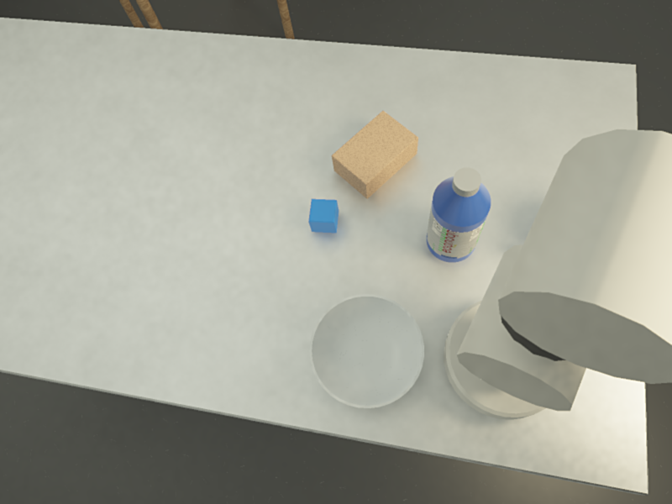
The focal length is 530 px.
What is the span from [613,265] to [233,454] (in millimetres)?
1195

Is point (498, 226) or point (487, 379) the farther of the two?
point (498, 226)

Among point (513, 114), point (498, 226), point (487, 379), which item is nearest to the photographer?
point (487, 379)

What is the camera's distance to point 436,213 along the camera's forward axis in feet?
2.043

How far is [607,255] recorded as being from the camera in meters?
0.287

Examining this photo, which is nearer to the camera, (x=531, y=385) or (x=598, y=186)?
(x=598, y=186)

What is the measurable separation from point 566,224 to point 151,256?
605 mm

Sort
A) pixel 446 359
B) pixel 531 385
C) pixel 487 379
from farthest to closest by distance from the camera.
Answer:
1. pixel 446 359
2. pixel 487 379
3. pixel 531 385

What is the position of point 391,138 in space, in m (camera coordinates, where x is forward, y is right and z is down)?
(0.751, 0.078, -0.162)

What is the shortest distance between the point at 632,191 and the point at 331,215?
0.456 m

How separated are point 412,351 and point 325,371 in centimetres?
11.1

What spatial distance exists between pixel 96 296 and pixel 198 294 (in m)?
0.149

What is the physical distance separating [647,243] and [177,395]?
0.577m

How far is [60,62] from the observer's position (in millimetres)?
925

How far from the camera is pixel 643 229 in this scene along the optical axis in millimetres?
289

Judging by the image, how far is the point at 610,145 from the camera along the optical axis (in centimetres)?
32.3

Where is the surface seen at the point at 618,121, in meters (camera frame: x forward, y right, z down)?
(0.777, 0.416, -0.192)

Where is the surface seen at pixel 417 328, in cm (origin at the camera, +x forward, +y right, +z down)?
(64.4, 10.0, 9.4)

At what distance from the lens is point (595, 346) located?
0.323m

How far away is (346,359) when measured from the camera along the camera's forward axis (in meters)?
0.676

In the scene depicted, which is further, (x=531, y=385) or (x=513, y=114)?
(x=513, y=114)

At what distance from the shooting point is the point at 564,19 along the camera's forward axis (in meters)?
1.718

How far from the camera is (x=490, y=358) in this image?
46.1 cm
